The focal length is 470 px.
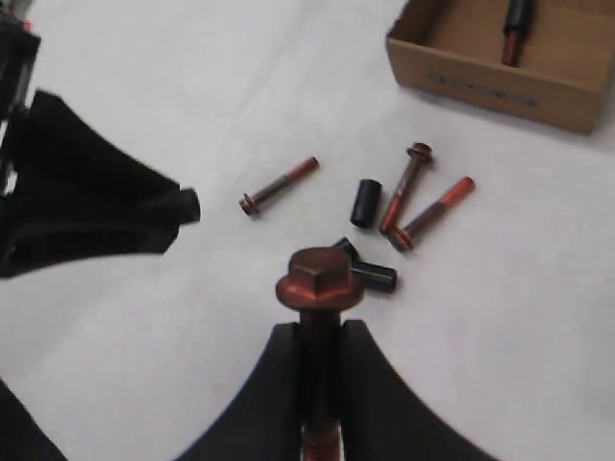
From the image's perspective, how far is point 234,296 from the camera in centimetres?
37.5

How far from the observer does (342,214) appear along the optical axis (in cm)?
37.0

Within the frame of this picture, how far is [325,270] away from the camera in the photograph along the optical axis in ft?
0.31

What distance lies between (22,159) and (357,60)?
0.989ft

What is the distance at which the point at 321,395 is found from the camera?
4.14 inches

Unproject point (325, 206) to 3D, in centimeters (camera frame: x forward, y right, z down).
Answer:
(37.7, 1.1, -0.2)

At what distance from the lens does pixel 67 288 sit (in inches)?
17.15

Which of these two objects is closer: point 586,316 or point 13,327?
point 586,316

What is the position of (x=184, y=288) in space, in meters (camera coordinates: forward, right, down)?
(0.394, -0.107, 0.067)

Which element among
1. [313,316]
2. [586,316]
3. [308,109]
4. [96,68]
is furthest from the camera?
[96,68]

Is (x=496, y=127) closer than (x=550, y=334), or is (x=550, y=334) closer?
(x=550, y=334)

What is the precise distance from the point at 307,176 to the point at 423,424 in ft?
1.07

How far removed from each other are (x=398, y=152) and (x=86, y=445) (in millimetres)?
339

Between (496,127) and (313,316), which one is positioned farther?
(496,127)

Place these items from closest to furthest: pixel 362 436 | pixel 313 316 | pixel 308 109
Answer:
pixel 362 436, pixel 313 316, pixel 308 109

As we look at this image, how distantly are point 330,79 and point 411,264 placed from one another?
7.31 inches

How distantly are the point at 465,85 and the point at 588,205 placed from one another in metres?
0.12

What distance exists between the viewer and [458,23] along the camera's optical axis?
39.7 cm

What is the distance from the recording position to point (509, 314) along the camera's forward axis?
304 mm

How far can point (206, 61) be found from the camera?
480 mm

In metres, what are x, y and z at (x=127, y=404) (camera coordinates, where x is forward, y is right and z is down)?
(0.374, -0.146, 0.155)

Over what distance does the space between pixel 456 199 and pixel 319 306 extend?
0.27 m

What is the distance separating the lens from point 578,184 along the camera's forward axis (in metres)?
0.32
